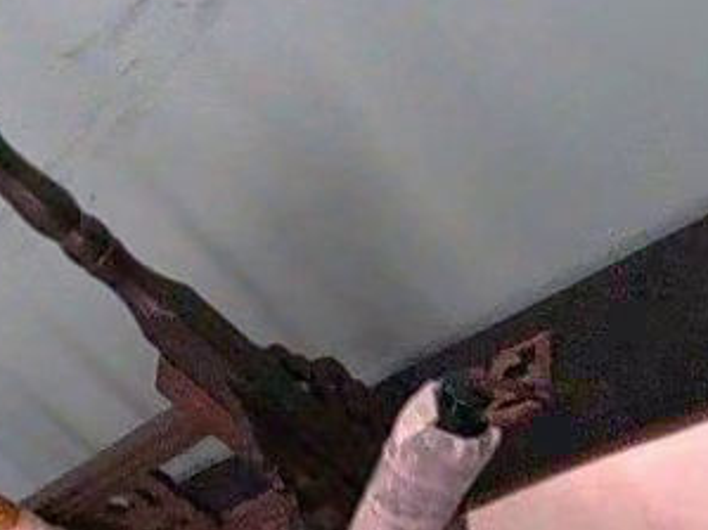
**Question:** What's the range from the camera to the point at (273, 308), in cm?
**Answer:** 39.7

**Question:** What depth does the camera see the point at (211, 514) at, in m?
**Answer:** 0.298

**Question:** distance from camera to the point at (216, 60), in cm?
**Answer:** 32.7

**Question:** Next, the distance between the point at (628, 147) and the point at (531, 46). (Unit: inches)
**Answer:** 2.0

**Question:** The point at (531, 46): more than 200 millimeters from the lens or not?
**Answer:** Yep.

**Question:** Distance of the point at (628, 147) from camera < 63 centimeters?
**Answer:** Yep.

